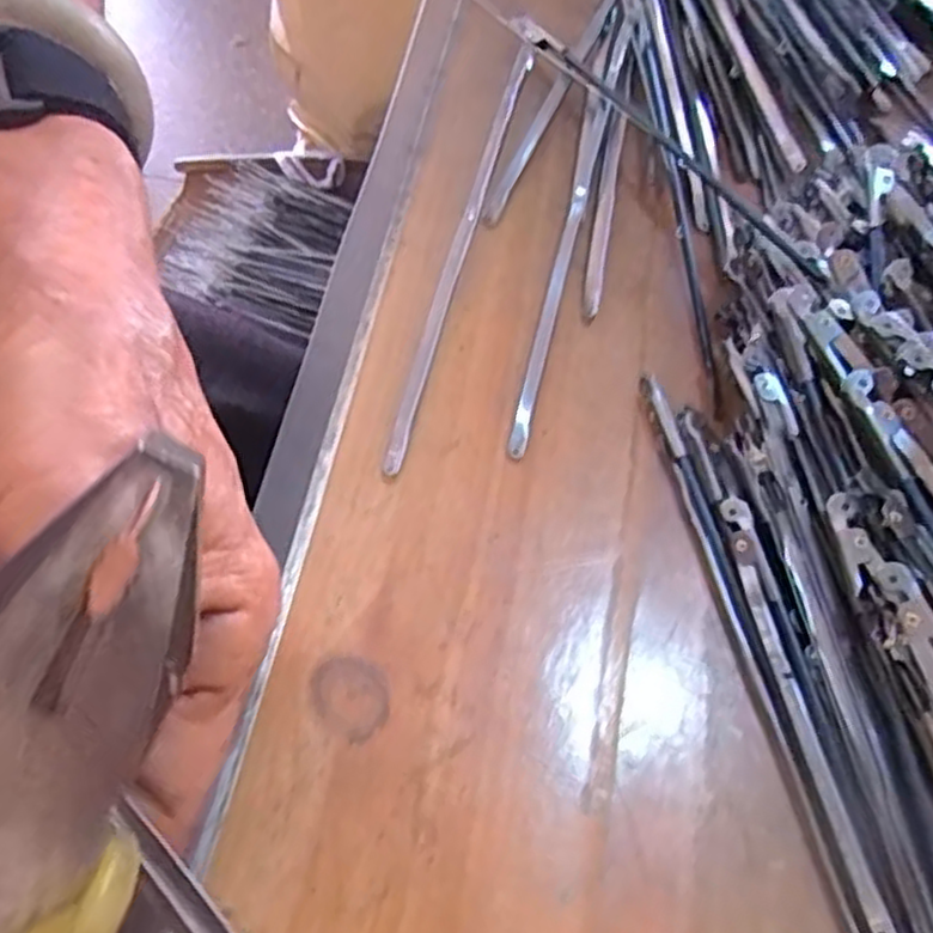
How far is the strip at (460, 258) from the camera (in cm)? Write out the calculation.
Opposite edges: (526, 49), (386, 478)
True span ~ 14.3 cm
Span in pixels = sqrt((526 - 386)**2 + (478 - 49)**2) = 451 px
Focal length ~ 870 px
Depth = focal length * true span / span in pixels = 870 * 14.3 / 451 = 27.6 cm
